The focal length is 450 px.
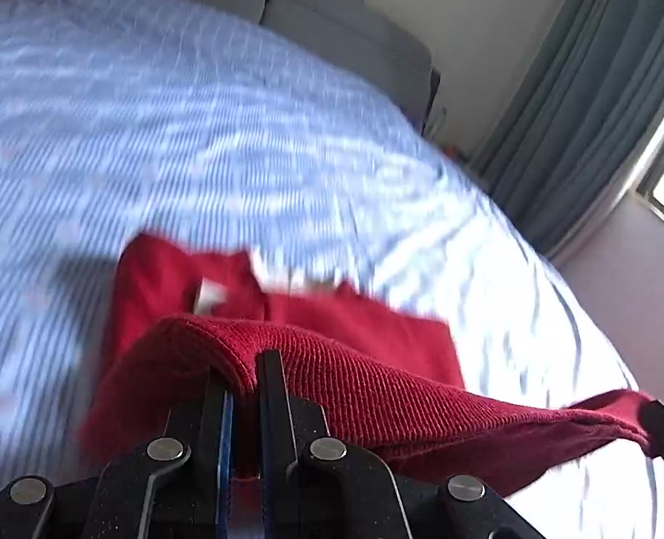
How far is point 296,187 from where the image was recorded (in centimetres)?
60.7

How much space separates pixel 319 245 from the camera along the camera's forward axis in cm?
52.4

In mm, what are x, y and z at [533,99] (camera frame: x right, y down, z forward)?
(1177, -919, 2202)

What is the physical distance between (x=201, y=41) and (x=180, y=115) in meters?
0.728

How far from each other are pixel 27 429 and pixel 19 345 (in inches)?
2.39

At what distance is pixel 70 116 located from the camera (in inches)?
18.24

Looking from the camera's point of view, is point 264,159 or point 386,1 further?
point 386,1

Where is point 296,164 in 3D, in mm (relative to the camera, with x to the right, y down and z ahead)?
(-55, -167, 698)

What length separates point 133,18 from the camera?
1087 mm

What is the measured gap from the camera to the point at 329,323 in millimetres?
370

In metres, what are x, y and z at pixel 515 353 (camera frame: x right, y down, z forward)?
(0.277, 0.125, 0.617)

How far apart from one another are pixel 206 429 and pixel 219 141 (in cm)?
58.3

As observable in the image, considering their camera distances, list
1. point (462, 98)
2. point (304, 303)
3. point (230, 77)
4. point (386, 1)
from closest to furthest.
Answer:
point (304, 303)
point (230, 77)
point (386, 1)
point (462, 98)

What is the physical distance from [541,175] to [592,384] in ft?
5.624

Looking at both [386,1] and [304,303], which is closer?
[304,303]

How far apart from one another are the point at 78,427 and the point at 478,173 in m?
2.633

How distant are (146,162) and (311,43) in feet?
5.024

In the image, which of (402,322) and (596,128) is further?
(596,128)

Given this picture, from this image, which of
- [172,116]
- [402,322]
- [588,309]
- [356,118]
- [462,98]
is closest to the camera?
[402,322]

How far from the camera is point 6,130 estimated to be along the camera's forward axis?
37.5cm

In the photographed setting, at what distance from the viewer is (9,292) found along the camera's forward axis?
253mm

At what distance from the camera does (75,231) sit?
333 mm

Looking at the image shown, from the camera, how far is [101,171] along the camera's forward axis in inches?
15.97
